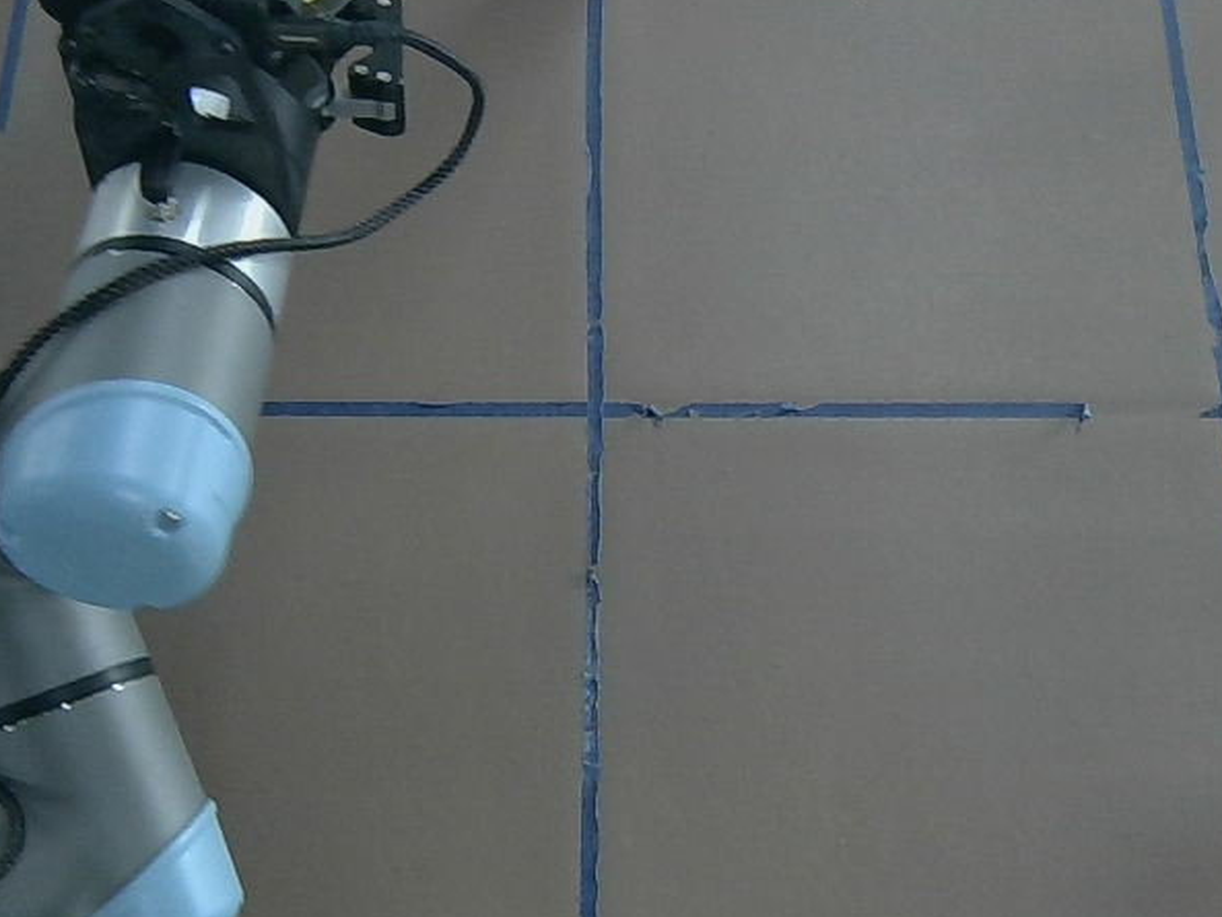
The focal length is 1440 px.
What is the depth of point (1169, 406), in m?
0.900
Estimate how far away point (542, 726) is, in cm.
82.6
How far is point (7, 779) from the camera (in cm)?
52.8
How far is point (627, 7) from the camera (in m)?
1.011
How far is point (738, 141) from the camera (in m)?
0.973
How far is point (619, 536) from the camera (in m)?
0.864
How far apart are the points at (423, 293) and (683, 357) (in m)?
0.172
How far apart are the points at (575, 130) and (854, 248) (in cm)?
20.5
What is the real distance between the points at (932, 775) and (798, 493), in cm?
18.8
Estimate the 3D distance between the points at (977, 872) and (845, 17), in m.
0.597
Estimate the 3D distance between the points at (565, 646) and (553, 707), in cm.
3.8
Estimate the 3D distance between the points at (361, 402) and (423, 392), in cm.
3.9
